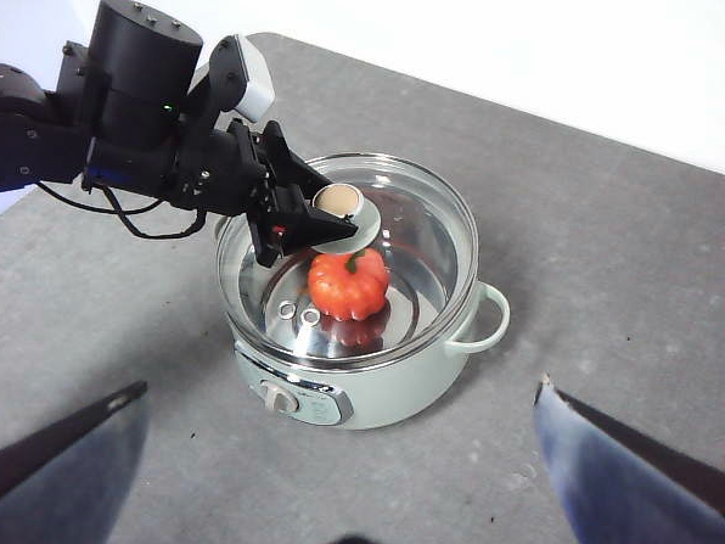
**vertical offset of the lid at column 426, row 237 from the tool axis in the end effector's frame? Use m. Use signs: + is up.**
-0.081

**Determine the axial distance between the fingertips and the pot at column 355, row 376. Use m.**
0.269

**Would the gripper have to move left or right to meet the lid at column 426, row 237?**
right

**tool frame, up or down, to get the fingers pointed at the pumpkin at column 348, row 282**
down

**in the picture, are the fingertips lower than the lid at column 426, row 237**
yes

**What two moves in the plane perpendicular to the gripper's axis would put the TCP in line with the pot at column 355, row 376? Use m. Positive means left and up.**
(-0.009, -0.151)

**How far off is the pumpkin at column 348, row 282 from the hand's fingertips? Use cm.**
38.5

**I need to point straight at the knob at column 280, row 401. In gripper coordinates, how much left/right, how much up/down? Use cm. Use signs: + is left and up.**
(5.6, -19.1)

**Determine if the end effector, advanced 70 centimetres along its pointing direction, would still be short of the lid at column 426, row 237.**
no

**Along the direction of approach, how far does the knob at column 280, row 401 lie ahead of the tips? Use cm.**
29.5

